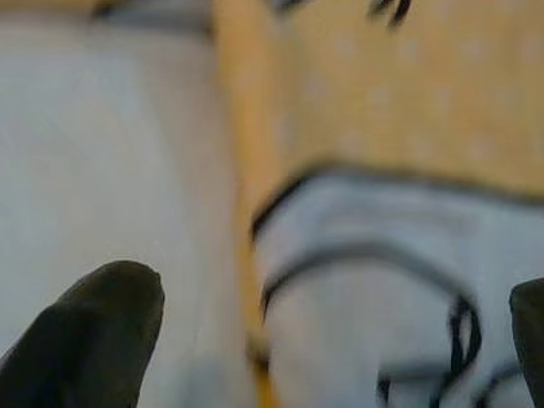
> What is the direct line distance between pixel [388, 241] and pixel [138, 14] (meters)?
about 0.148 m
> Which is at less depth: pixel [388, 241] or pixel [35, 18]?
pixel [388, 241]
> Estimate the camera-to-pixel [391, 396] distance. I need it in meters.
about 0.171 m
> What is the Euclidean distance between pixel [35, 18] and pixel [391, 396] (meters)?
about 0.211 m
